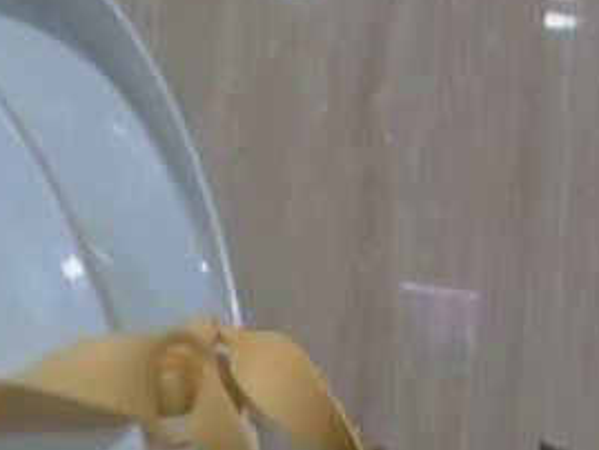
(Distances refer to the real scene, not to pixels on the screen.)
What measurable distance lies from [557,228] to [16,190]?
351mm

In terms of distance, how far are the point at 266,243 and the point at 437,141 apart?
12.7cm

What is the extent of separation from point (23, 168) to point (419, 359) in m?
0.302

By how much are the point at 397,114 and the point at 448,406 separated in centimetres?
15.2

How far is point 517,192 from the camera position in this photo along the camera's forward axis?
47.0 cm

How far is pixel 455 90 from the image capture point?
19.27 inches

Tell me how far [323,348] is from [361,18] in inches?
6.83

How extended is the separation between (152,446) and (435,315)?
1.000 ft

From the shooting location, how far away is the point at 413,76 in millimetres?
496

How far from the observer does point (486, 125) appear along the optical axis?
1.580 feet

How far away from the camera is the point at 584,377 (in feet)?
1.447

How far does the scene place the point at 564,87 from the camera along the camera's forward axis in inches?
18.76

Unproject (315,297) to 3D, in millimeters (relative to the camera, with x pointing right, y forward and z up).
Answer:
(13, 485, -36)

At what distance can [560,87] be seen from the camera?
0.477m

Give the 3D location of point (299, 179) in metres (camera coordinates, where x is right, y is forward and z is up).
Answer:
(0.003, 0.497, 0.023)

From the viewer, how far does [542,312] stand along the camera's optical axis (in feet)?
1.487

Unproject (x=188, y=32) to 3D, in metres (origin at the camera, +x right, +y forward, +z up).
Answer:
(-0.073, 0.529, 0.100)

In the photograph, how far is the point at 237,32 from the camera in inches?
20.59
